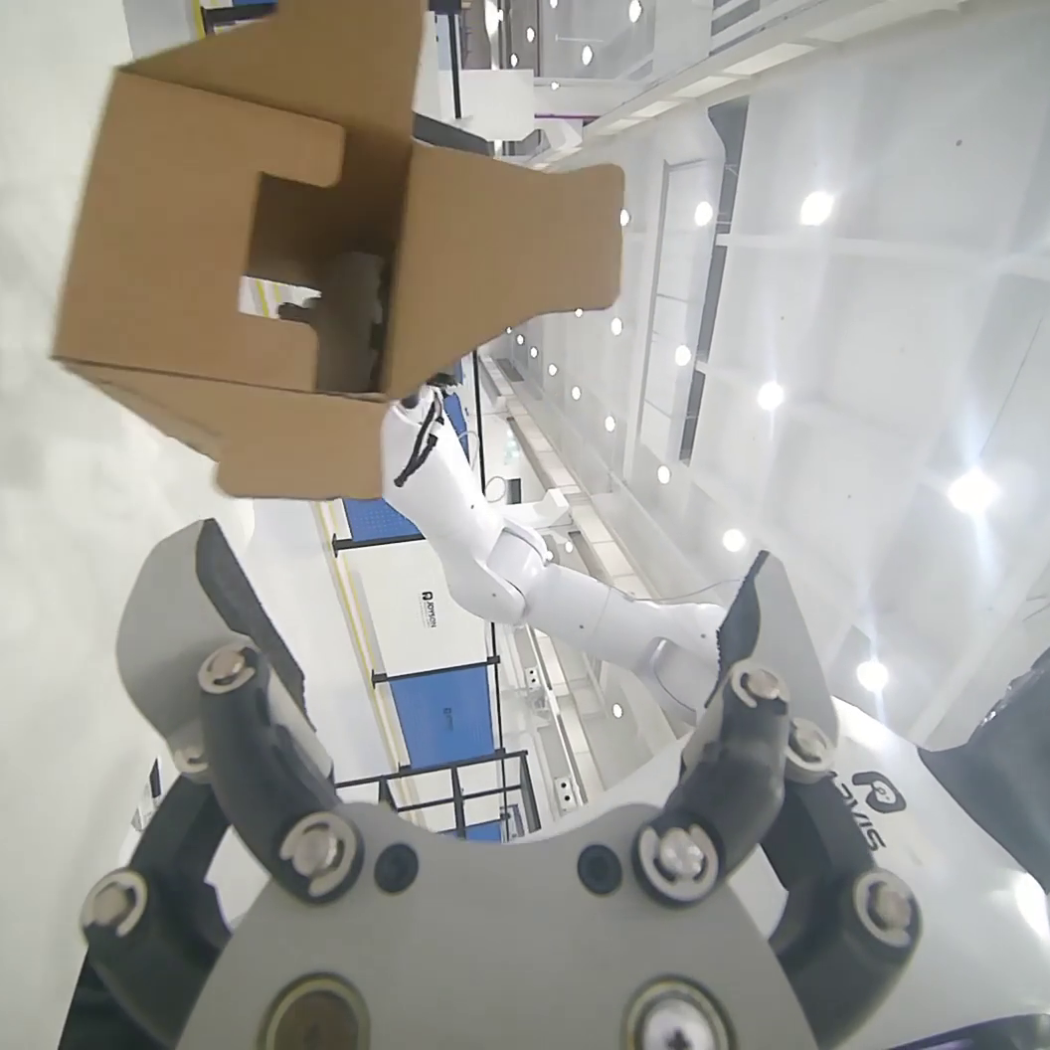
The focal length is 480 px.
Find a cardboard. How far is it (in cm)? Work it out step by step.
Pixel: (261, 151)
Edges: (116, 73), (453, 363)
Size in the image = √((453 - 116)² + (363 - 73)²) = 445 px
Real size ≈ 10.8 cm
Depth = focal length × real size / size in the image = 480 × 10.8 / 445 = 11.6 cm
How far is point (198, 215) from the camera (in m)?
0.111
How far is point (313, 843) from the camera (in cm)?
5.6
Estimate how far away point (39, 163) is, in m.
0.269
